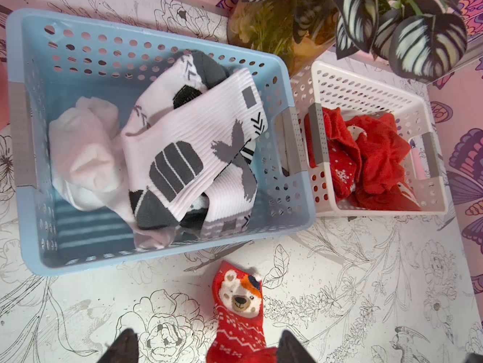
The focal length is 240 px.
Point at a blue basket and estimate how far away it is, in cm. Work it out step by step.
Pixel: (73, 56)
Edge pixels: (12, 144), (296, 115)
Size in pixels = √((296 − 12)² + (144 − 115)²) = 285 px
Physical size ≈ 29.5 cm
Distance = focal length × physical size / size in pixels = 240 × 29.5 / 285 = 24.8 cm
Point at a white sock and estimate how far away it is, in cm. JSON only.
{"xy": [178, 153], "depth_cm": 24.4}
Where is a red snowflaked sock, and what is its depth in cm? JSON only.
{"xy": [236, 290], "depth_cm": 30.0}
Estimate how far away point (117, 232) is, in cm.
28.2
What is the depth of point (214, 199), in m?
0.259
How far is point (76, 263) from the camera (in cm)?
19.4
